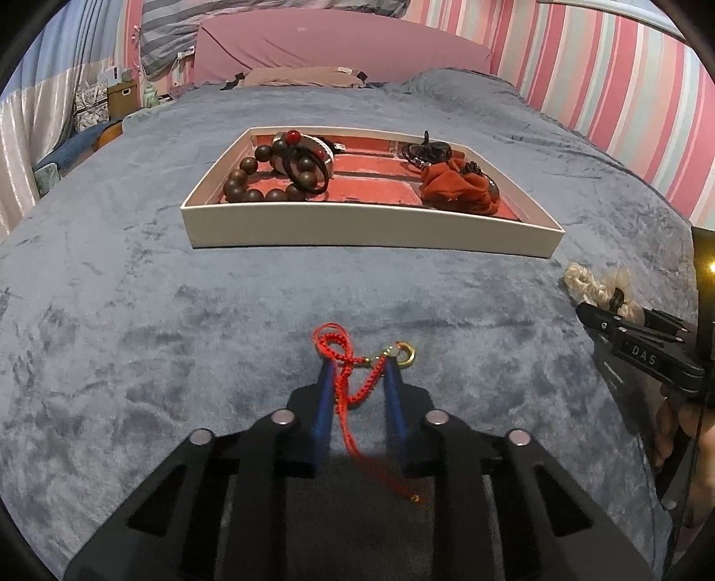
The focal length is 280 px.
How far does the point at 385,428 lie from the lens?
0.109m

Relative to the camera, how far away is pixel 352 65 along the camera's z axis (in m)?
1.273

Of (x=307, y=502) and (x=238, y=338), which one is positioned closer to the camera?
(x=307, y=502)

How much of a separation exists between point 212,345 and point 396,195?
219 mm

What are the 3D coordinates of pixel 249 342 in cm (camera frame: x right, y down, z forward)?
(-5.6, 2.5, 13.2)

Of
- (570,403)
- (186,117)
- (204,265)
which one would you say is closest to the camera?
(570,403)

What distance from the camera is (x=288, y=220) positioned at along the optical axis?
174 millimetres

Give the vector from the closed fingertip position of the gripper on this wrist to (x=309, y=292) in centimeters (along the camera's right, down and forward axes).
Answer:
(-2.9, -3.5, 3.0)

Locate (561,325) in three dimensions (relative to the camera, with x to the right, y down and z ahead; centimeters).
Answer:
(15.7, 2.5, 17.0)

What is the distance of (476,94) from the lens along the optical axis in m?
0.939

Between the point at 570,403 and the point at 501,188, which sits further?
the point at 501,188

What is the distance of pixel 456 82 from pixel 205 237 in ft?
5.180

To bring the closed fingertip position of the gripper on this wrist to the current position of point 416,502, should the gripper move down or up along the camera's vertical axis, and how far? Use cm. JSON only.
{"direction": "down", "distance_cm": 5.1}

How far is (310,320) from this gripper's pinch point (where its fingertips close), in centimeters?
3.7

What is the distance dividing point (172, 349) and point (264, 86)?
1.355m

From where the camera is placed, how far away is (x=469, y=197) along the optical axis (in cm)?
24.0

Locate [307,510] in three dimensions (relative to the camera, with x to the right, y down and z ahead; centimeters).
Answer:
(-2.0, 8.4, 8.1)

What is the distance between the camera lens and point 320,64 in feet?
4.053

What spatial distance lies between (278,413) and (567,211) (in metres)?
0.502

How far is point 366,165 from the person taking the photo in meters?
0.317

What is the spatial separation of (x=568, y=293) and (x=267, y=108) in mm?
728

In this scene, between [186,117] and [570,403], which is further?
[186,117]

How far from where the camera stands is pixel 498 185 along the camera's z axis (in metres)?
0.312

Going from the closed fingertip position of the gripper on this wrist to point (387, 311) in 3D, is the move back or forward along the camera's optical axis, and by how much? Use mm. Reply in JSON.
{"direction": "forward", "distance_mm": 28}

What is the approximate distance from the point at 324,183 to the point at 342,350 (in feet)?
0.568

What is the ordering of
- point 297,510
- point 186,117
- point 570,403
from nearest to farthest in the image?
point 297,510, point 570,403, point 186,117

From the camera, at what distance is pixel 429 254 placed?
20.2cm
